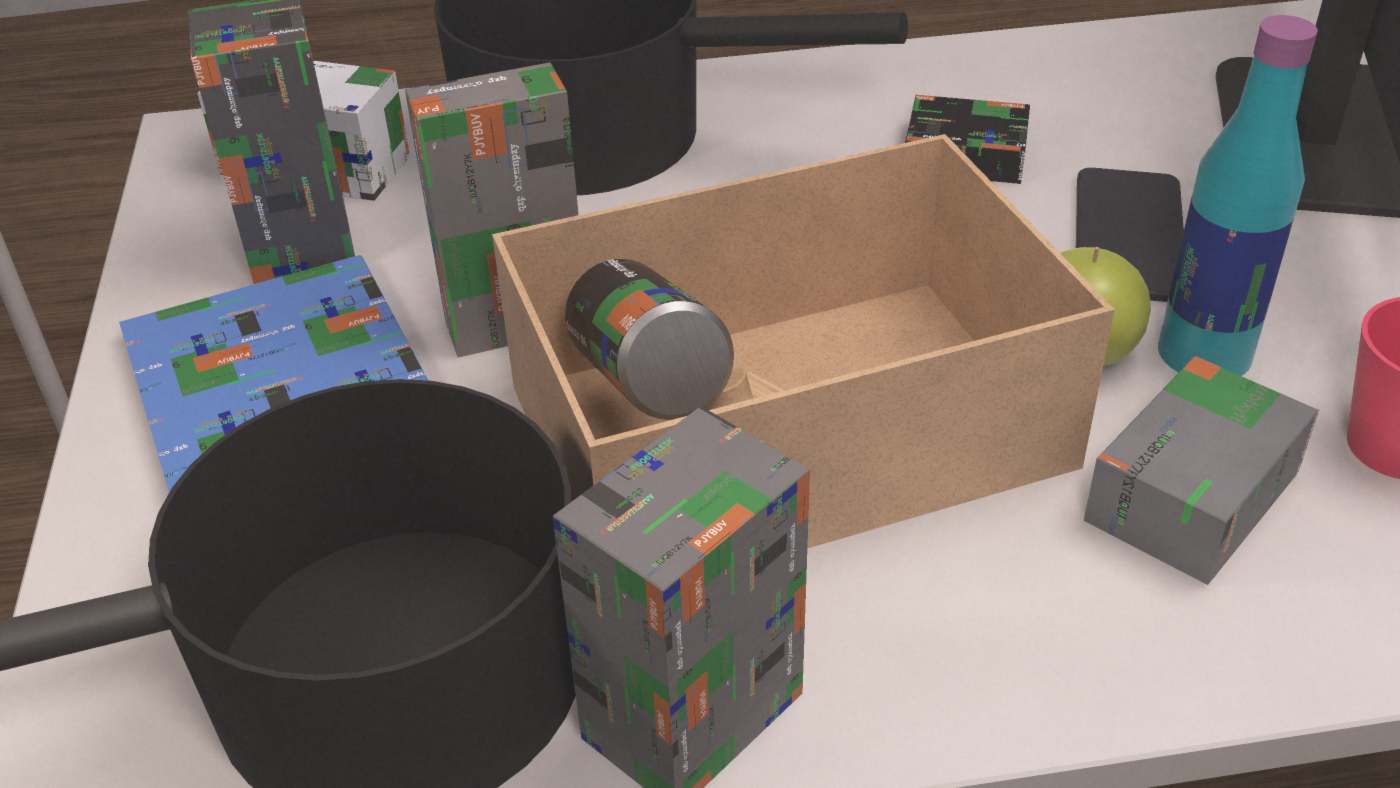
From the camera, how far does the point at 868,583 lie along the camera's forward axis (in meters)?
0.814

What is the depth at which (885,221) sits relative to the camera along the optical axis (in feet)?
3.171

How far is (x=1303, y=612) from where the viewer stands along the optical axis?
790 mm

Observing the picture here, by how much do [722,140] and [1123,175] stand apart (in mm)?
312

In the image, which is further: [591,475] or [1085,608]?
[1085,608]

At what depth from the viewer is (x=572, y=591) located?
2.162ft

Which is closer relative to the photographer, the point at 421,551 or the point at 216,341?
the point at 421,551

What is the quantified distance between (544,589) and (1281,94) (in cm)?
49.4

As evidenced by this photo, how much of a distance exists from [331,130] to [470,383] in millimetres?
262

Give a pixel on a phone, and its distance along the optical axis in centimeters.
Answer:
[1133,221], 106.0 centimeters

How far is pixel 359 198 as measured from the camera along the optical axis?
1.122 metres

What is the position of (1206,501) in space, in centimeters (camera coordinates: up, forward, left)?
(-5.8, 78.4, -27.1)

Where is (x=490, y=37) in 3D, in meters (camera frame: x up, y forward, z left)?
(0.294, 1.206, 0.173)

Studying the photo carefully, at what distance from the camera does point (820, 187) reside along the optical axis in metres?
0.930

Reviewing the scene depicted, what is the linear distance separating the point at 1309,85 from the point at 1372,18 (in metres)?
0.077

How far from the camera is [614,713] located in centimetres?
69.5

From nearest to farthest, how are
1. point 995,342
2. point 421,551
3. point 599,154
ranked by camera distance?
point 995,342 → point 421,551 → point 599,154

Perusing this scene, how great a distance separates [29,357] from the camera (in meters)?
1.919
